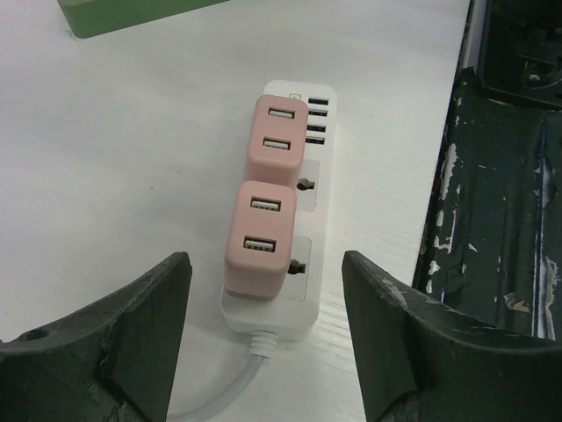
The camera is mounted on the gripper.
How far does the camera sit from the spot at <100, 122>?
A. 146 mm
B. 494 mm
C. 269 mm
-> C.
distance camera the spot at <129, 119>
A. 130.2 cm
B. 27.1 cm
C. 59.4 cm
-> B.
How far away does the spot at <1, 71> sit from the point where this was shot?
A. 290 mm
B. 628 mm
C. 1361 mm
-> A.
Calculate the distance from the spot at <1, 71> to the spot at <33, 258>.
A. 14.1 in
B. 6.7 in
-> B.
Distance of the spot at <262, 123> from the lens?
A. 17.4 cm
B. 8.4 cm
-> A.
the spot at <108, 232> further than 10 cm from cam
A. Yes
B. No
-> A.
